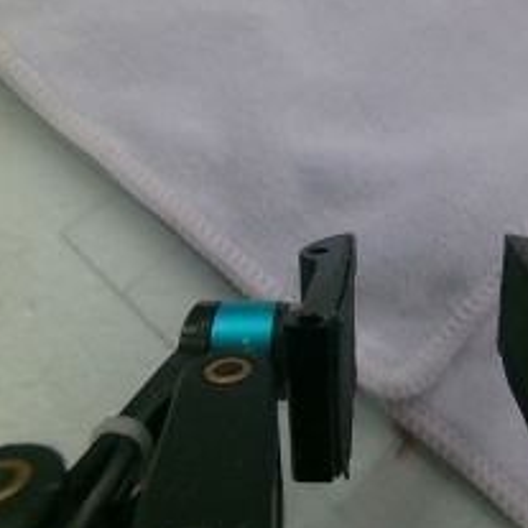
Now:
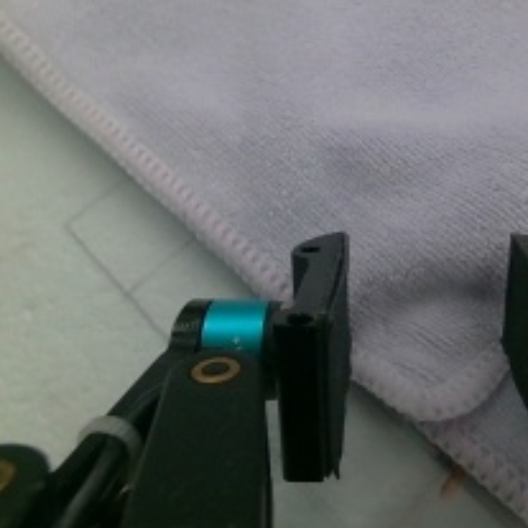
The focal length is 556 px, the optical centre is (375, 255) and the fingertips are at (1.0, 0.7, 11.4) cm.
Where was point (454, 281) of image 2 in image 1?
[408, 276]
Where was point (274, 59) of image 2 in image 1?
[252, 92]
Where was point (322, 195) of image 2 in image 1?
[296, 207]
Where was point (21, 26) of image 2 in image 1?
[21, 55]
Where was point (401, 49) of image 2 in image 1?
[362, 87]
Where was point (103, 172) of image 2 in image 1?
[95, 187]
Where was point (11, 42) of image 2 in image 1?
[12, 68]
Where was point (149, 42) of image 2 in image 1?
[138, 73]
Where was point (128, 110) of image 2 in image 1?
[122, 132]
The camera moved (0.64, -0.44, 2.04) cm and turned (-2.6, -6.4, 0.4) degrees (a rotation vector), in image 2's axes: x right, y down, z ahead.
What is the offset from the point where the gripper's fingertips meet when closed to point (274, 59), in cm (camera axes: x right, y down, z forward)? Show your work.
Same point in image 1: (252, 92)
Lens distortion: small
Corrected for the turn = (252, 92) rotated by (2.6, 6.4, -0.4) degrees = (313, 68)
Shift in x = 313 − 274 = 39 px
Pixels from centre = 313 − 375 = -62 px
Depth = (focal length × move right − pixels from centre × move ahead) / shift = (556 × 0.64 − (-62) × 2.04) / 39 = (355.84 − (-126.48)) / 39 = 482.32 / 39 = 12.4 cm
Right of the camera = (x − centre x) × depth / focal length = (274 − 375) × 12.4 / 556 = -2.3 cm
Down from the camera = (y − centre y) × depth / focal length = (59 − 255) × 12.4 / 556 = -4.4 cm
Offset = (right, down, depth) − fingertips = (-2.3, -4.4, 12.4) − (1.0, 0.7, 11.4) = (-3.3, -5.1, 1.0) cm
Between the fingers? no
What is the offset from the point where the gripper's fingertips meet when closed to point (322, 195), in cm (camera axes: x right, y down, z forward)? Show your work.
Same point in image 1: (296, 207)
Lens distortion: small
Corrected for the turn = (296, 207) rotated by (2.6, 6.4, -0.4) degrees = (358, 182)
Shift in x = 358 − 322 = 36 px
Pixels from centre = 358 − 375 = -17 px
Depth = (focal length × move right − pixels from centre × move ahead) / shift = (556 × 0.64 − (-17) × 2.04) / 36 = (355.84 − (-34.68)) / 36 = 390.52 / 36 = 10.8 cm
Right of the camera = (x − centre x) × depth / focal length = (322 − 375) × 10.8 / 556 = -1.0 cm
Down from the camera = (y − centre y) × depth / focal length = (195 − 255) × 10.8 / 556 = -1.2 cm
Offset = (right, down, depth) − fingertips = (-1.0, -1.2, 10.8) − (1.0, 0.7, 11.4) = (-2.0, -1.9, -0.6) cm
Between the fingers? no
